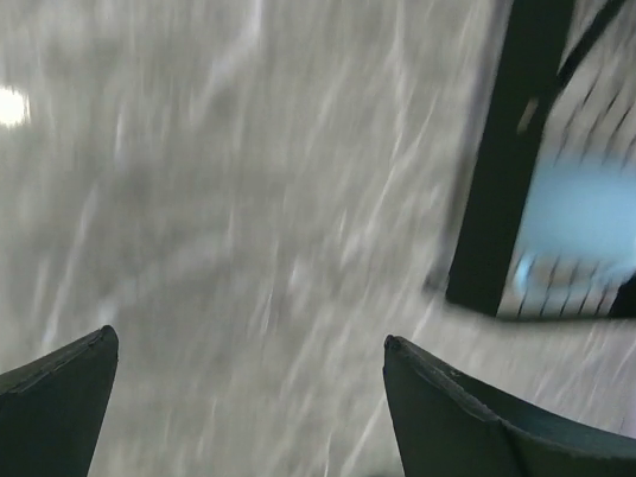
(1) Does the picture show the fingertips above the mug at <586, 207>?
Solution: No.
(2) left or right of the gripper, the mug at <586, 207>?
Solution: Right, that's it.
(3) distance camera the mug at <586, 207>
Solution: 322 mm, roughly.
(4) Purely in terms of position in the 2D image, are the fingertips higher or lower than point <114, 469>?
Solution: In the 2D image, the fingertips appear higher than point <114, 469>.
